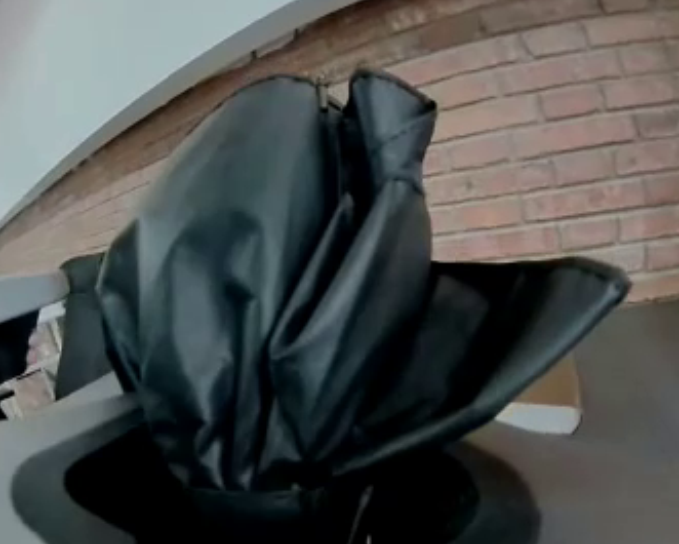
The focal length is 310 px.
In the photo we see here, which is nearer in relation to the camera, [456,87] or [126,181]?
[456,87]

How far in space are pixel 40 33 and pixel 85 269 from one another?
111.8 cm

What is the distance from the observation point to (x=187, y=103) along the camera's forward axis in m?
0.706

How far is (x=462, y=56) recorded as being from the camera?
492 millimetres

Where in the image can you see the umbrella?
(290, 296)

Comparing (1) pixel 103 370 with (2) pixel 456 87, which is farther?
(1) pixel 103 370

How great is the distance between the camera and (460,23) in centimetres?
47.0

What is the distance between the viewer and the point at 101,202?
3.148 ft

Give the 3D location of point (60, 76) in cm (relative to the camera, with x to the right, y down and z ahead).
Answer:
(-99.5, -71.5, 69.9)

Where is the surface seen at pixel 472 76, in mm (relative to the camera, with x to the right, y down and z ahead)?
(259, -344, 499)

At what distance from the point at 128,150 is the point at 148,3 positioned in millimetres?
499

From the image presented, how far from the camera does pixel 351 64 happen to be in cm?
55.7

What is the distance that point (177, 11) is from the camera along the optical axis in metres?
0.490

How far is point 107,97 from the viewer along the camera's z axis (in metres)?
0.638

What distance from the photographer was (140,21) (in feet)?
1.733

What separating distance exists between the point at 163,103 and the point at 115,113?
143 mm

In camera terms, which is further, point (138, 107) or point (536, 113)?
point (138, 107)

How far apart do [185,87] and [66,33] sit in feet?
2.242
